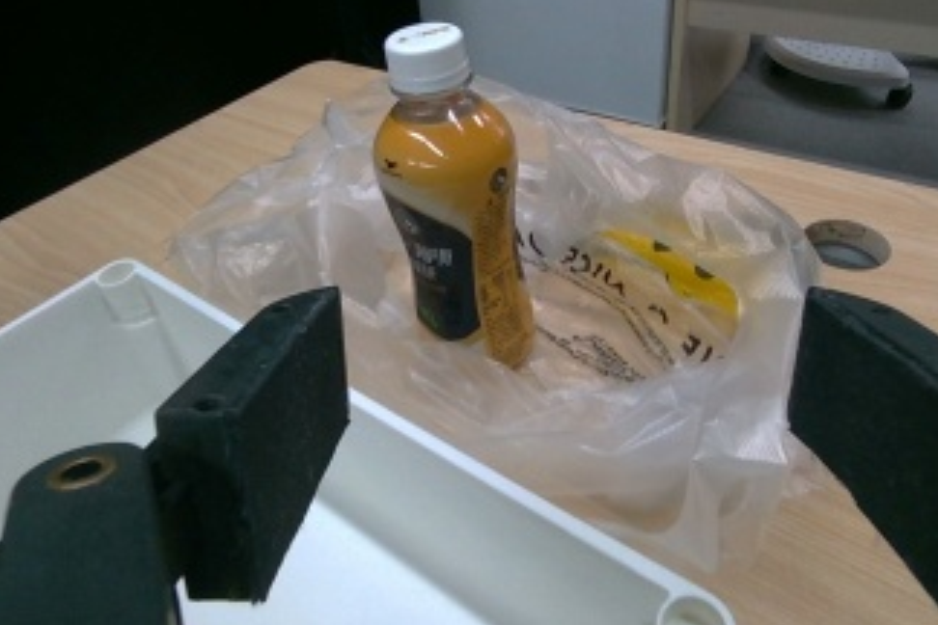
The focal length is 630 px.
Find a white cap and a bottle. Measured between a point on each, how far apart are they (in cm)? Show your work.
White cap: at (424, 47), depth ≈ 22.4 cm
Bottle: at (444, 140), depth ≈ 23.9 cm
Difference across the image ≈ 3.0 cm
Depth difference = 23.9 − 22.4 = 1.5 cm
Distance = √(difference across the image² + depth difference²) = √(3.0² + 1.5²) = 3.4 cm
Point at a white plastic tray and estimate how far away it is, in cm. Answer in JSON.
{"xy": [432, 551], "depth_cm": 24.0}
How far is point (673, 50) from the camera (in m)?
1.416
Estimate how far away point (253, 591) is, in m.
0.069
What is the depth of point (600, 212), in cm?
29.6
